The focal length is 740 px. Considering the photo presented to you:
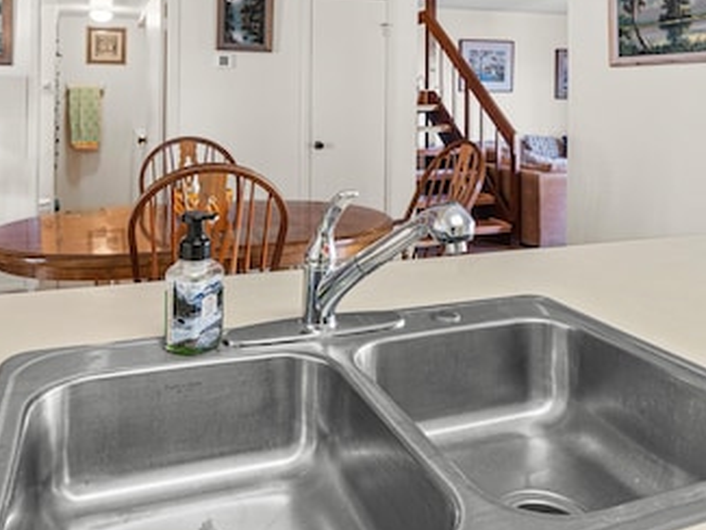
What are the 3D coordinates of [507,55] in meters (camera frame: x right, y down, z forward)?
(1.89, -2.57, 9.01)

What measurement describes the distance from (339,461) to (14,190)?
14.6 ft

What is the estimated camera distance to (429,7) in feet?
22.4

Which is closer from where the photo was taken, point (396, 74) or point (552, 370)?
point (552, 370)

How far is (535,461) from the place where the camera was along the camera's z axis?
3.36ft

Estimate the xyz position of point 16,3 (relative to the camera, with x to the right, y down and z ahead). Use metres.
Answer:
(-2.09, -1.62, 4.50)

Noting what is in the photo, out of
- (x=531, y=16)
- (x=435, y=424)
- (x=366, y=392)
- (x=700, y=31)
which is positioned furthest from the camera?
(x=531, y=16)

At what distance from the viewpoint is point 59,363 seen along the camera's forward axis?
2.88ft

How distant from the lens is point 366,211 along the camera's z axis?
10.8 ft

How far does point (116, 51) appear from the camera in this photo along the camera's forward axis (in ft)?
21.9

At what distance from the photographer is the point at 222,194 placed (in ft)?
9.21

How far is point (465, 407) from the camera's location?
41.8 inches

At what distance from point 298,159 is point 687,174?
2679 mm

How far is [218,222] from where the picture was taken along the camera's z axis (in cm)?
249

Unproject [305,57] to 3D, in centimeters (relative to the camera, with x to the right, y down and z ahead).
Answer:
(-34, -147, 519)

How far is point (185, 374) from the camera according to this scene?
0.90 metres

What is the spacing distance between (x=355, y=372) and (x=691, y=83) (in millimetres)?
3087

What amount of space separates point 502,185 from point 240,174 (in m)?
4.32

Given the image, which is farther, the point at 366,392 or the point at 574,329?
the point at 574,329

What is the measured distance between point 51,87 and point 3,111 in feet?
1.18

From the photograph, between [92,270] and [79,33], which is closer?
[92,270]

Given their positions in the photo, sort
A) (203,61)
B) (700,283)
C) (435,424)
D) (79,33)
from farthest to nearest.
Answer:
1. (79,33)
2. (203,61)
3. (700,283)
4. (435,424)

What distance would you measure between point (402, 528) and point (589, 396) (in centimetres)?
44
